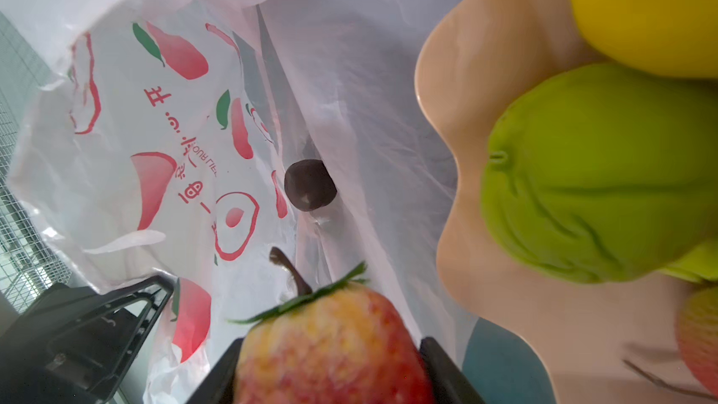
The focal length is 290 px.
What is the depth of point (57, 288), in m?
0.174
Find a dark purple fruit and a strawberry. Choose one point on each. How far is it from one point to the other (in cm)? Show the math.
Dark purple fruit: pixel (311, 192), depth ≈ 31.6 cm
Strawberry: pixel (331, 380), depth ≈ 6.8 cm
Difference across the image ≈ 4.8 cm
Depth difference = 31.6 − 6.8 = 24.8 cm
Distance = √(difference across the image² + depth difference²) = √(4.8² + 24.8²) = 25.3 cm
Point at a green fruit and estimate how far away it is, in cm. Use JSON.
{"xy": [604, 180], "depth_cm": 7.5}
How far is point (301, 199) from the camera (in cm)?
32.1
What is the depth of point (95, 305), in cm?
17.7
